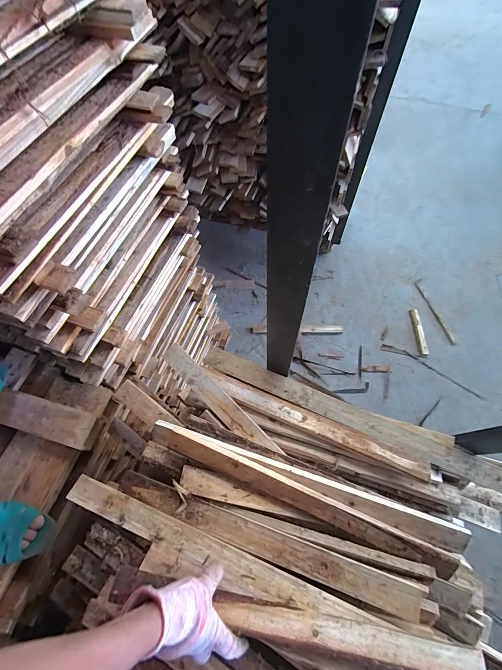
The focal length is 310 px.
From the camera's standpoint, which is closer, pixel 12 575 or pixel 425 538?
pixel 425 538

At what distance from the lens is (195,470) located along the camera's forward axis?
0.548 metres

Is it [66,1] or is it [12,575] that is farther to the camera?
[12,575]

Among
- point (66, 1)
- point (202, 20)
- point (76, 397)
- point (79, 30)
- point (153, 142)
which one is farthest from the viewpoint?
point (202, 20)

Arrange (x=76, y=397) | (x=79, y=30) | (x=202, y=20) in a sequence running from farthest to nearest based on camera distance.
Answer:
(x=202, y=20), (x=76, y=397), (x=79, y=30)

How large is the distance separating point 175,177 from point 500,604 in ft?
6.192

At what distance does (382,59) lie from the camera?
96.5 centimetres

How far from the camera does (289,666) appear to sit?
42.8cm

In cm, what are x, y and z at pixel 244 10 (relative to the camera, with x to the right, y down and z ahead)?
(-2.1, -102.7, 98.4)

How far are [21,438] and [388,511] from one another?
731 millimetres

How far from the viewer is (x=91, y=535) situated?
504 millimetres

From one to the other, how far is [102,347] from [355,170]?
1.259m

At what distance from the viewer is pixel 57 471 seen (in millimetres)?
629

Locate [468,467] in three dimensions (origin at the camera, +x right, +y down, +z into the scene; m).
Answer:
(0.393, 0.239, 0.560)

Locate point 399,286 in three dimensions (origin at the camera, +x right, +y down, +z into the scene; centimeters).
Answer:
(86.8, -28.4, 181.4)

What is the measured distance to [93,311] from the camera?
0.564m

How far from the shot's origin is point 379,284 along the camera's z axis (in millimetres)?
1810

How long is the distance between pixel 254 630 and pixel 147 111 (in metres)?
0.813

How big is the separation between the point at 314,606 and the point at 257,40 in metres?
1.436

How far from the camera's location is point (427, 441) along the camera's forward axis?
0.576m

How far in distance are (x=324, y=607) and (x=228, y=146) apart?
1519 millimetres

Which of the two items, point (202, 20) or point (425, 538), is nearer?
point (425, 538)

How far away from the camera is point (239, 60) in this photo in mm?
1051
